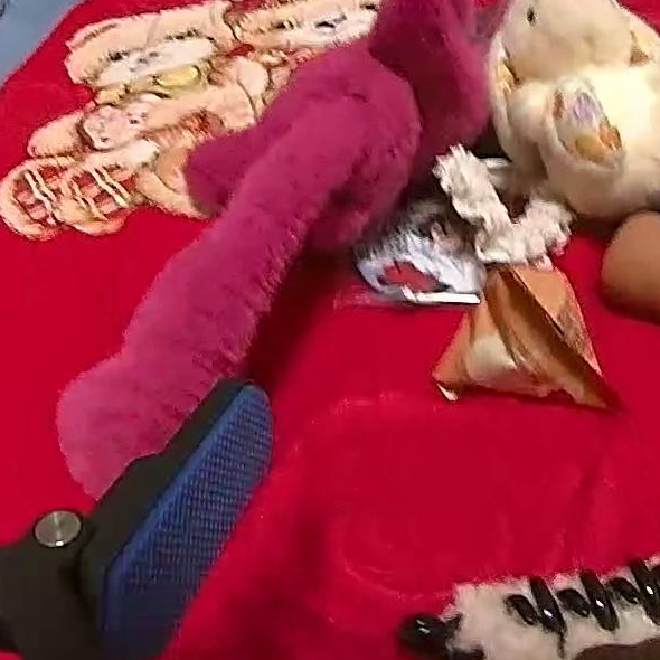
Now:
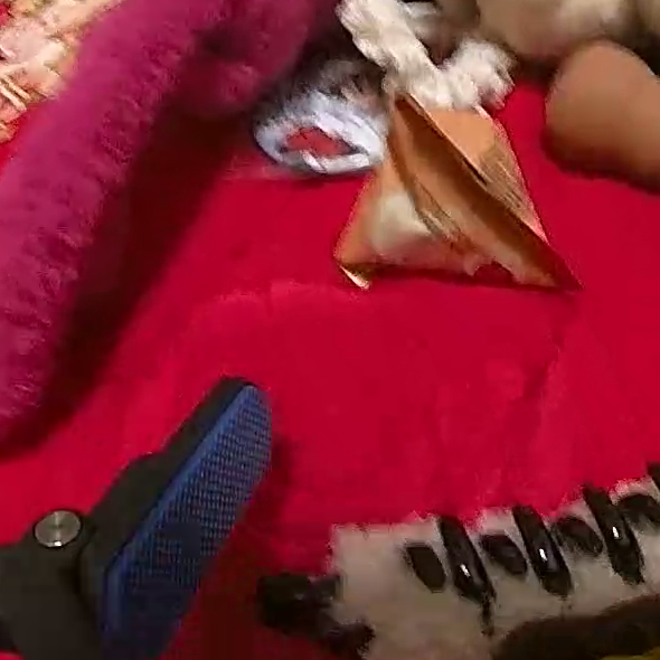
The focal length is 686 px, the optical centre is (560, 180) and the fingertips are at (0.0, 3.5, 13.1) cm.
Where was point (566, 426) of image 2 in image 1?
[614, 513]
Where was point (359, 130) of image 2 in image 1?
[448, 270]
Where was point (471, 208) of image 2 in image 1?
[549, 350]
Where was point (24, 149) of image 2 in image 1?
[181, 273]
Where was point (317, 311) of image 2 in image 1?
[419, 418]
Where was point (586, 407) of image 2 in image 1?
[629, 500]
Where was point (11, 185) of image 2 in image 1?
[176, 306]
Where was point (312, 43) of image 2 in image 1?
[407, 191]
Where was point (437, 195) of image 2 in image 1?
[525, 340]
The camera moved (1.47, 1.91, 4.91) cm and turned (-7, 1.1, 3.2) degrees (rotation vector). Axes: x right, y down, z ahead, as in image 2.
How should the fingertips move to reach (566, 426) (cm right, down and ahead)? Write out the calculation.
Same point in image 1: (614, 513)
Lens distortion: too large to triangulate
Depth ≈ 13.5 cm
Right of the camera ≈ 0.1 cm
Down from the camera ≈ 5.1 cm
From the fingertips = (right, down, depth) - fingertips = (0.1, 5.1, 13.5) - (0.0, 3.5, 13.1) = (0.1, 1.6, 0.4) cm
Would the fingertips close on that exact spot? maybe
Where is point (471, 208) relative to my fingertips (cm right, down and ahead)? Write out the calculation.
Same point in image 1: (549, 350)
Lens distortion: small
Without the rotation = (549, 350) rotated by (7, -1.1, -3.2) degrees = (543, 264)
Shift in x = 543 - 471 = 72 px
Pixels from centre = 543 - 560 = -17 px
Depth = (focal length * move right - pixels from centre * move ahead) / shift = (686 * 1.47 - (-17) * 4.91) / 72 = (1008.42 - (-83.47)) / 72 = 1091.89 / 72 = 15.2 cm
Right of the camera = (x - centre x) * depth / focal length = (471 - 560) * 15.2 / 686 = -2.0 cm
Down from the camera = (y - centre y) * depth / focal length = (208 - 180) * 15.2 / 686 = 0.6 cm
From the fingertips = (right, down, depth) - fingertips = (-2.0, 0.6, 15.2) - (0.0, 3.5, 13.1) = (-2.0, -2.9, 2.1) cm
Would the fingertips close on that exact spot? no
